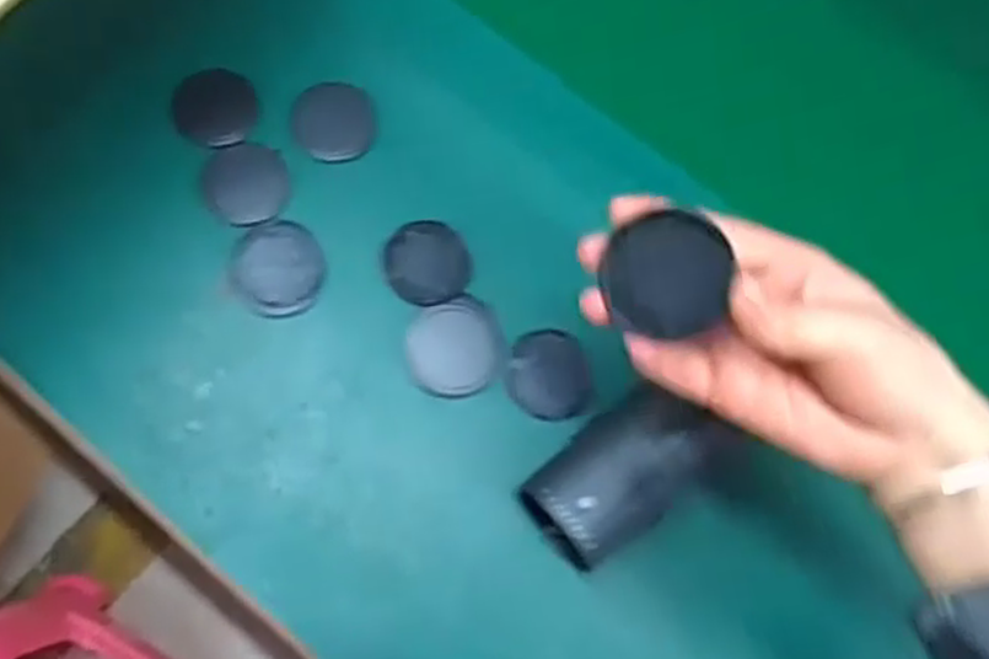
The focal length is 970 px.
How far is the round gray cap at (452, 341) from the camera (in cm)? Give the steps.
Edge pixels: (456, 298), (456, 399)
Physical span ≈ 5.6 cm
Apparent span = 399 - 298 = 101 px
Depth = focal length · physical span / apparent span = 970 · 5.6 / 101 = 53.8 cm
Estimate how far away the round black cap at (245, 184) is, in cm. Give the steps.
Edge pixels: (199, 184), (290, 184)
Physical span ≈ 5.4 cm
Apparent span = 290 - 199 = 91 px
Depth = focal length · physical span / apparent span = 970 · 5.4 / 91 = 57.6 cm
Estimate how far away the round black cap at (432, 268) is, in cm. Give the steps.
Edge pixels: (382, 263), (472, 263)
Physical span ≈ 5.2 cm
Apparent span = 472 - 382 = 90 px
Depth = focal length · physical span / apparent span = 970 · 5.2 / 90 = 56.0 cm
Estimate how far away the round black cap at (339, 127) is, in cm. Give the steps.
Edge pixels: (290, 122), (377, 122)
Physical span ≈ 5.3 cm
Apparent span = 377 - 290 = 87 px
Depth = focal length · physical span / apparent span = 970 · 5.3 / 87 = 59.1 cm
